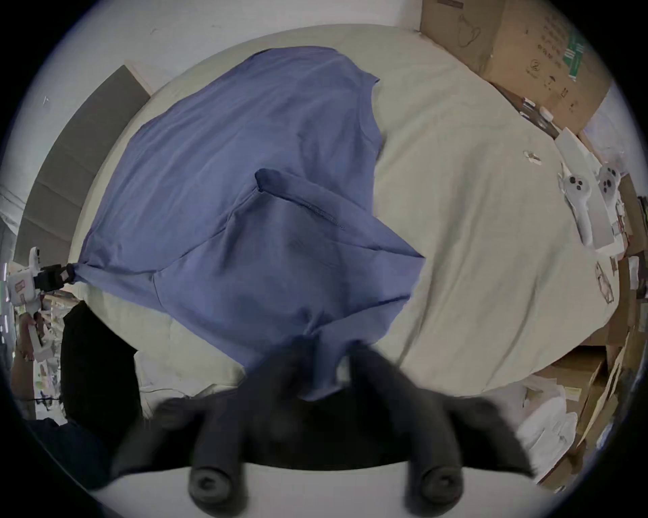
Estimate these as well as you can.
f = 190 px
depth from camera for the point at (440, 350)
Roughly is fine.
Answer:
121 millimetres
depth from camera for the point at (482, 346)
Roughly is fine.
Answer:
117 millimetres
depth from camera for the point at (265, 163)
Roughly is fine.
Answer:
169 millimetres
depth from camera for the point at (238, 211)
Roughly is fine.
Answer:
156 millimetres
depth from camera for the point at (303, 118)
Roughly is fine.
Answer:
180 millimetres
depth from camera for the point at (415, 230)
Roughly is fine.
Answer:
143 millimetres
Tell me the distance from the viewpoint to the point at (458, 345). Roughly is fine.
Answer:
120 millimetres
